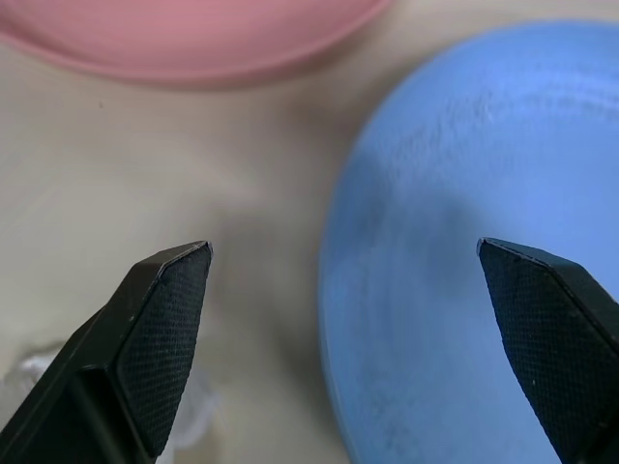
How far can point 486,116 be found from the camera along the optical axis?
160 mm

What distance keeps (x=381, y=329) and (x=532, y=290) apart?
0.210 feet

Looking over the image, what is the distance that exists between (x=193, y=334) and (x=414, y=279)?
8.4 cm

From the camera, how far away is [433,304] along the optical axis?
0.140 meters

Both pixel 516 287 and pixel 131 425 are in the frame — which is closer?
pixel 131 425

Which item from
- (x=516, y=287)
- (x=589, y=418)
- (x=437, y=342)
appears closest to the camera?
(x=589, y=418)

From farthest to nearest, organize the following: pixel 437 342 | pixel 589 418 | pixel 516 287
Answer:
1. pixel 437 342
2. pixel 516 287
3. pixel 589 418

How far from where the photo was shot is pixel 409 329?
5.38 inches

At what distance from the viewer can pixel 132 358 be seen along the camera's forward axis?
2.42 inches

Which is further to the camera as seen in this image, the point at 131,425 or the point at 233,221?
the point at 233,221

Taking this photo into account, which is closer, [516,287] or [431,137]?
[516,287]

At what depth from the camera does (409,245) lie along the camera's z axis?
145 mm

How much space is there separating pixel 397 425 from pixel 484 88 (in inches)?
5.39

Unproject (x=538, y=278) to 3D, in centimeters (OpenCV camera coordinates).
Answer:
(4.8, 1.0, 7.7)

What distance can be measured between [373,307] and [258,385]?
4.9 cm

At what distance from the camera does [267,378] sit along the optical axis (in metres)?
0.136

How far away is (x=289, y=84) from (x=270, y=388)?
0.393ft

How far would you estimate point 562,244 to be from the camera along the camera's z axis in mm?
159

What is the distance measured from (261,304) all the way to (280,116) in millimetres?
76

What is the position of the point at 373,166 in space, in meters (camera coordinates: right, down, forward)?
(0.026, -0.024, 0.144)

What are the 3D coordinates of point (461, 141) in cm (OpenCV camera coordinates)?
(6.5, -3.7, 15.7)

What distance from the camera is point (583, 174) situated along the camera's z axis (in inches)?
6.52

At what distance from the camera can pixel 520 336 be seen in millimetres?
83
